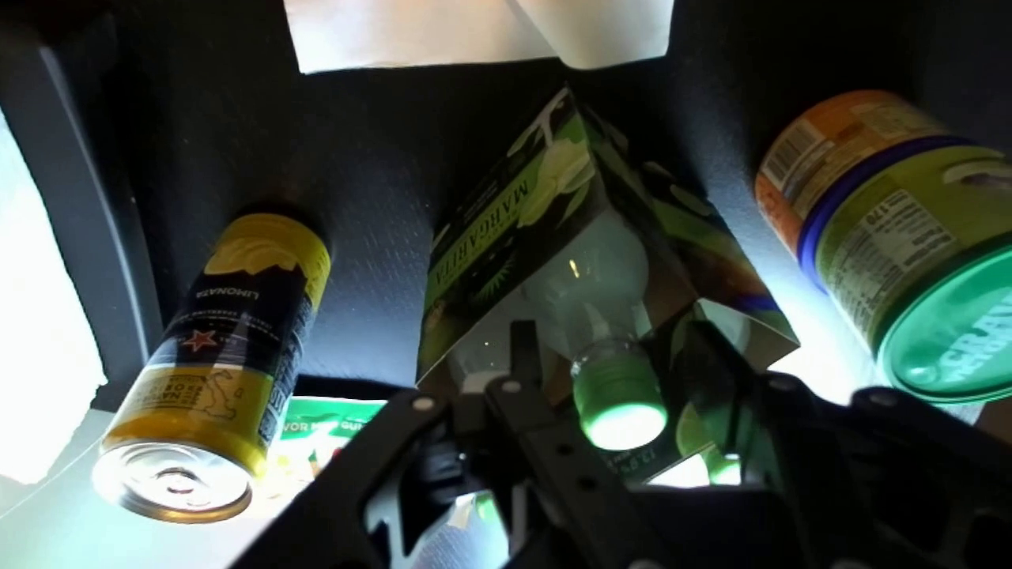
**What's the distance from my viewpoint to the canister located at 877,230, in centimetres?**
22.3 centimetres.

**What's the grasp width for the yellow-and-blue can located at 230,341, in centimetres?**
5.3 centimetres.

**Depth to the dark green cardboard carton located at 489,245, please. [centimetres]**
23.2 centimetres.

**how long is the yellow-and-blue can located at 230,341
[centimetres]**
14.5 centimetres.

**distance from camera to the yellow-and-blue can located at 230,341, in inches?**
9.1 inches.

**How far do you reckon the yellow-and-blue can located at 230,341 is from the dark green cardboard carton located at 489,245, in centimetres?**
11.0 centimetres.

